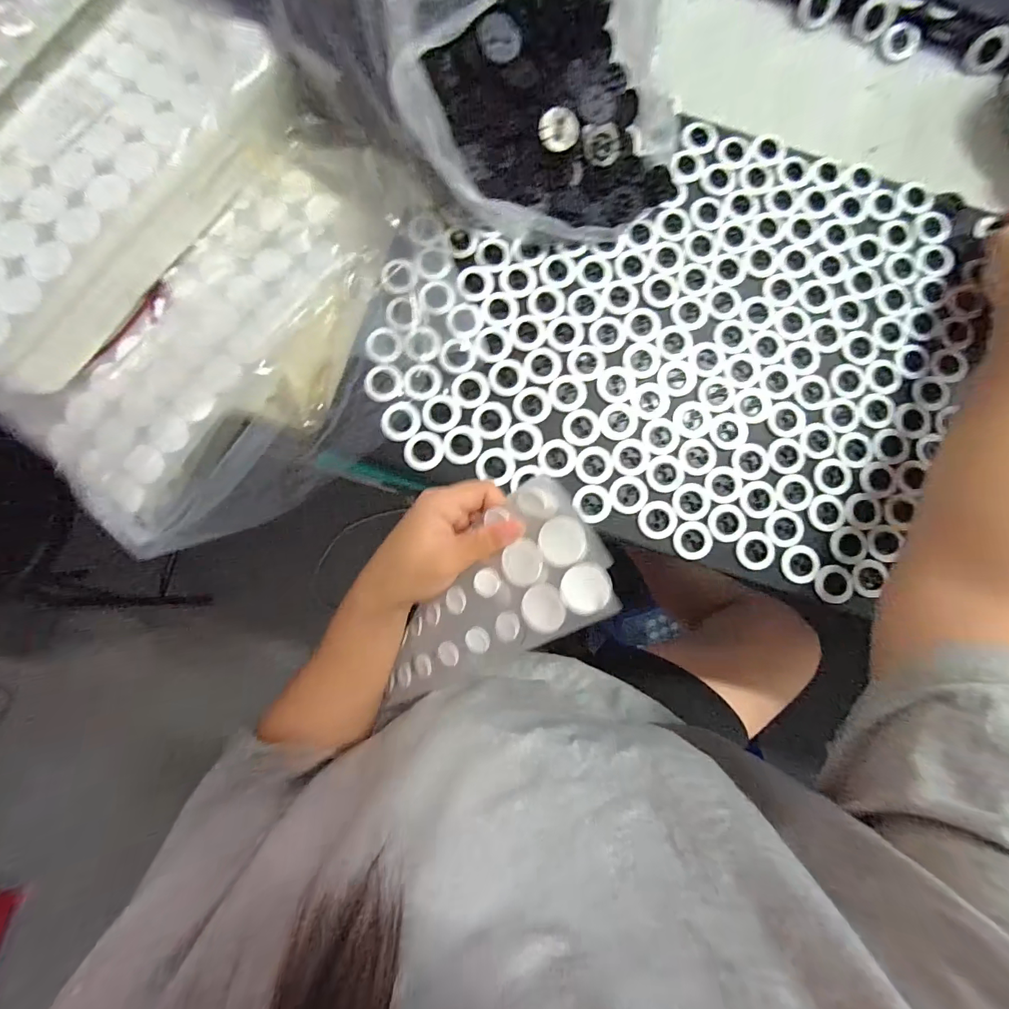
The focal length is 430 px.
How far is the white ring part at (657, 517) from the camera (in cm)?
33.0
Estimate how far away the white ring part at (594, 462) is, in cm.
32.9
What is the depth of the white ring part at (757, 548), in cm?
33.0
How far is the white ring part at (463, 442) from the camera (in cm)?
32.6
